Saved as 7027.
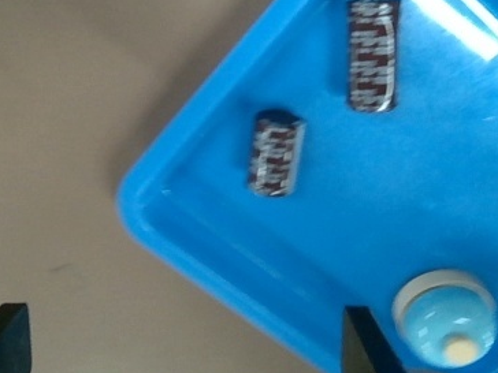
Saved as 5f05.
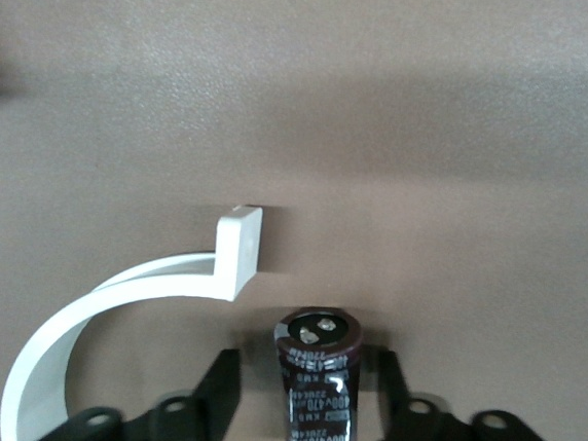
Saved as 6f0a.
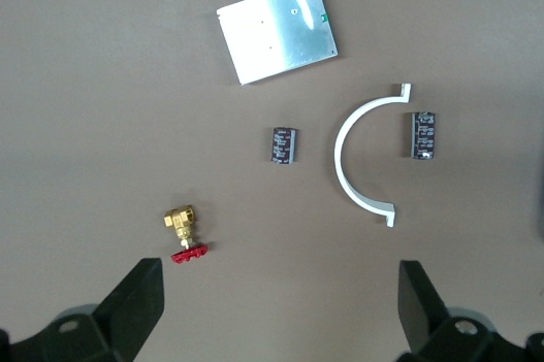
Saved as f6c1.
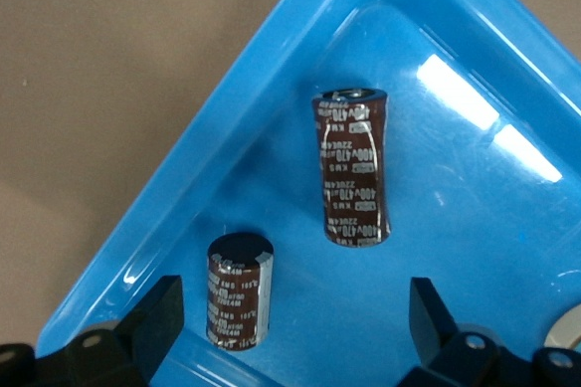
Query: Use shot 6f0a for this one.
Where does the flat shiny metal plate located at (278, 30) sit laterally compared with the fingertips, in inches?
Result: 1.0 inches to the left.
